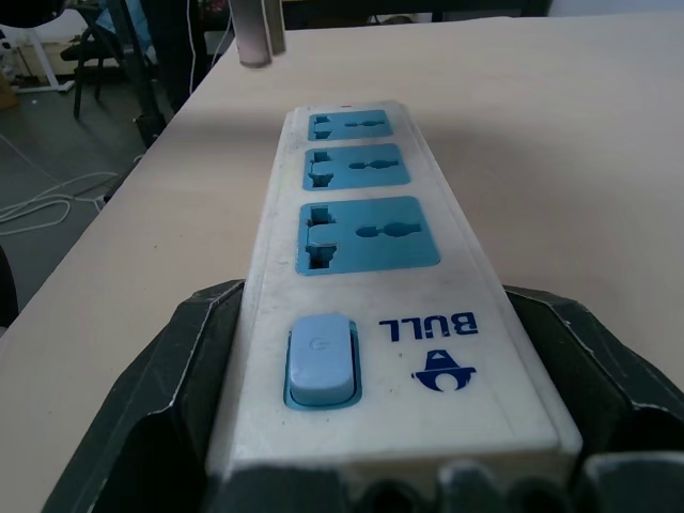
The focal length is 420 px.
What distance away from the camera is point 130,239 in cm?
19.1

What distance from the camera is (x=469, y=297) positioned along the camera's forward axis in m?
0.080

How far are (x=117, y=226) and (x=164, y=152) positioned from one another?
0.089 meters

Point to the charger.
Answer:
(260, 32)

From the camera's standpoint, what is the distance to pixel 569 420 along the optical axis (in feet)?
0.204

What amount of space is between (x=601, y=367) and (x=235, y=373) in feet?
0.190

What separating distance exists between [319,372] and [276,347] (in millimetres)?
10

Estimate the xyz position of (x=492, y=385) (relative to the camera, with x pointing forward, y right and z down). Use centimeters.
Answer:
(6.5, 2.4, 2.0)

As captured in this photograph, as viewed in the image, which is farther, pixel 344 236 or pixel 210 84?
pixel 210 84

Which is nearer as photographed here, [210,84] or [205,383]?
[205,383]

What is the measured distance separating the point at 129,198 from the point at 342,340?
0.633 feet

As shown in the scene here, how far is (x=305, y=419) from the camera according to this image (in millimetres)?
64

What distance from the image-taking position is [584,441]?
0.064 meters

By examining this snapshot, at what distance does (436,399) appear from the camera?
0.214 ft

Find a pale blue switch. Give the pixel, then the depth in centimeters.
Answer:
(321,357), 7.1 centimeters

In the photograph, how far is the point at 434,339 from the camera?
73 mm

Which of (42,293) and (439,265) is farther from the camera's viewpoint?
(42,293)

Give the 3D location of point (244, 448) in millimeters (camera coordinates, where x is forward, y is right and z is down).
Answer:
(61, -14, 28)

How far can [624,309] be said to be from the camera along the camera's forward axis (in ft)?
0.484
